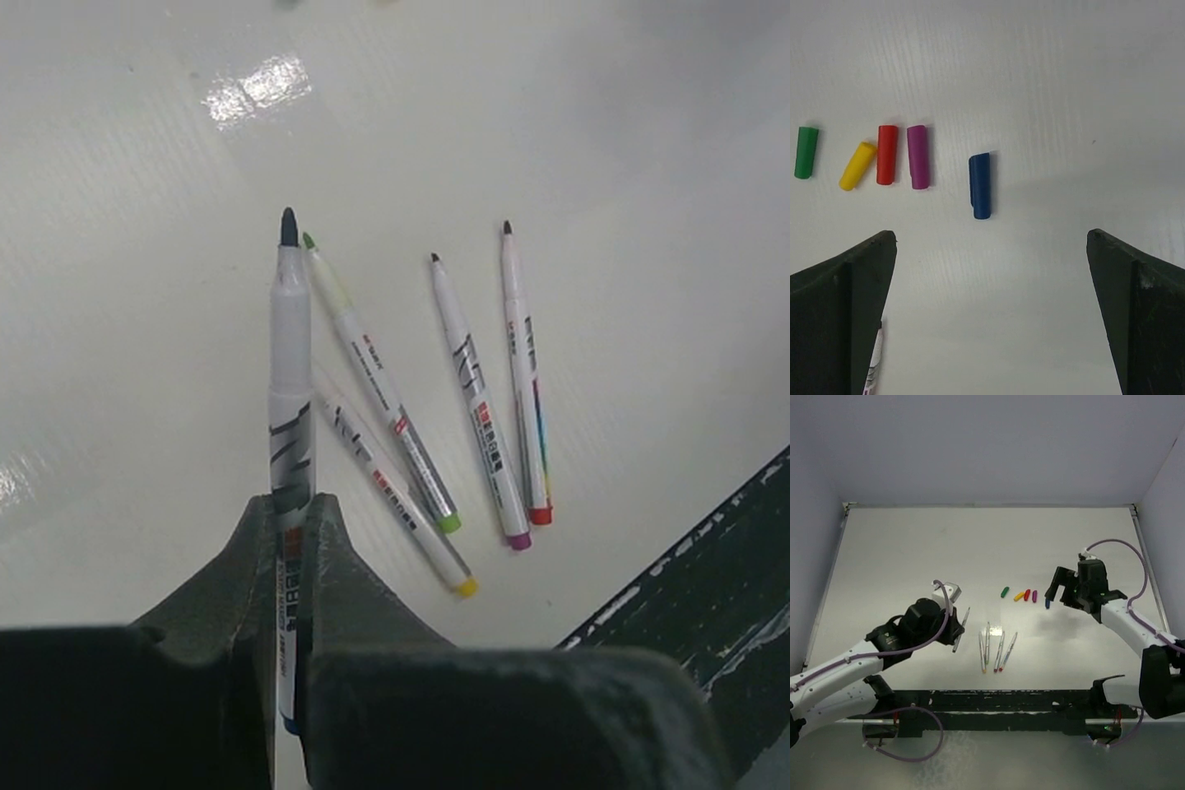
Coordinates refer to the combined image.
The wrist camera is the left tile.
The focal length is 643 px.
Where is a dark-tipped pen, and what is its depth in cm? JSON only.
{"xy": [288, 354], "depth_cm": 12.4}
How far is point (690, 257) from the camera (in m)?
0.321
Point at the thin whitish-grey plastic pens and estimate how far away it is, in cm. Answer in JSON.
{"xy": [472, 396], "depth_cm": 27.2}
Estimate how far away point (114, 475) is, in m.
0.230
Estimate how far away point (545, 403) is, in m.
0.289
